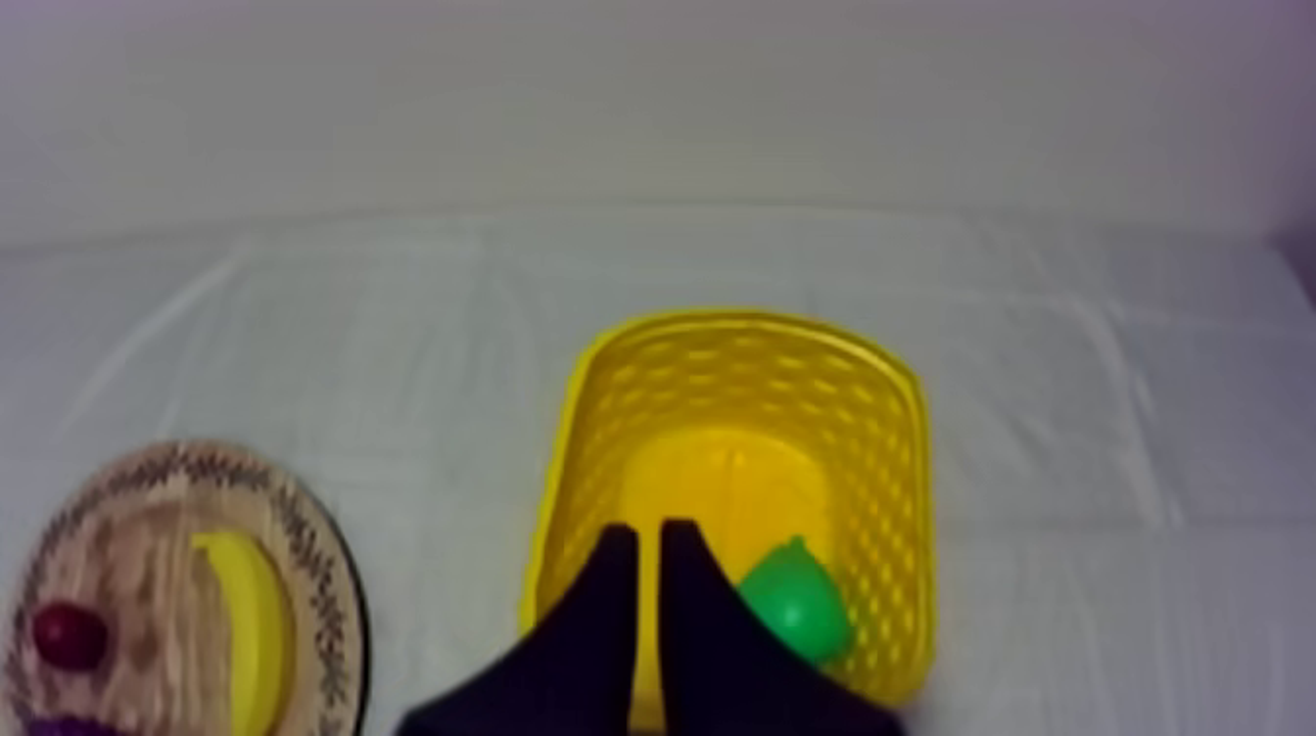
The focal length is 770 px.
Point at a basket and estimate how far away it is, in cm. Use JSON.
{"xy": [747, 417], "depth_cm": 45.5}
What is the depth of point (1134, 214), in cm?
56.0
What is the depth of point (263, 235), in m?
0.561
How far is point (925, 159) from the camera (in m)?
0.534
